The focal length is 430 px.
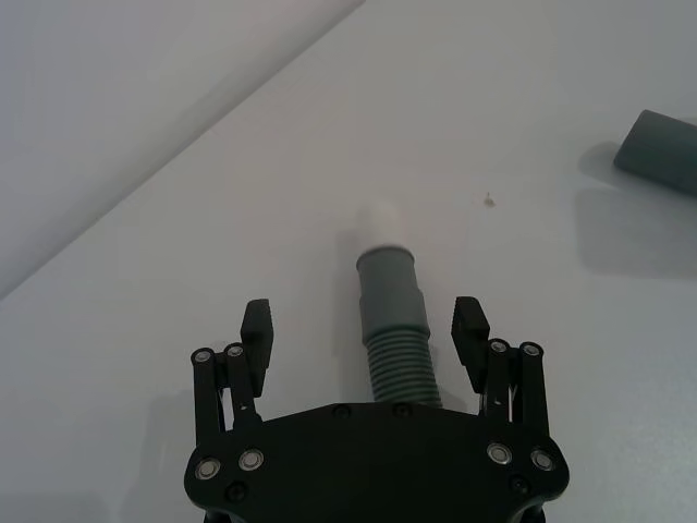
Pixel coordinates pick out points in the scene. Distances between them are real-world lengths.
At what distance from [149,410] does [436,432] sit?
99 mm

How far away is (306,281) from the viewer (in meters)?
0.18

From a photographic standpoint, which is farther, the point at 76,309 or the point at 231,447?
the point at 76,309

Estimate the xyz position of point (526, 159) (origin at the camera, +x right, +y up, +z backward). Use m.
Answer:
(0.094, 0.055, -0.225)

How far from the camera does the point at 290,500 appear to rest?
0.09 m

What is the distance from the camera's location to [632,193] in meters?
0.22

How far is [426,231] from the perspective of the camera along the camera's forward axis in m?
0.19

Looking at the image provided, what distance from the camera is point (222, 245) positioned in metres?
0.18

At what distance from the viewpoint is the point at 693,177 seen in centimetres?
19.8

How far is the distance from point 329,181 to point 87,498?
0.15m

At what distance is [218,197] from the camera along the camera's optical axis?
0.20 m

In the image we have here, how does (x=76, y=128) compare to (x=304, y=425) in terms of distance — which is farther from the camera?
(x=76, y=128)

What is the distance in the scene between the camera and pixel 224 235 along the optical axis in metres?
0.19

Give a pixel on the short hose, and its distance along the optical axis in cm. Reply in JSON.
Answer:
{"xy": [398, 354], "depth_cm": 14.4}

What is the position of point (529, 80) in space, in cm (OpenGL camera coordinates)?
(11.5, 11.6, -26.8)

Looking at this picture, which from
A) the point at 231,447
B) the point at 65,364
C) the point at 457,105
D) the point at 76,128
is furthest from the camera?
the point at 457,105

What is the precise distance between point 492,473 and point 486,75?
0.25 meters

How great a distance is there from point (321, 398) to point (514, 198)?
13.3cm
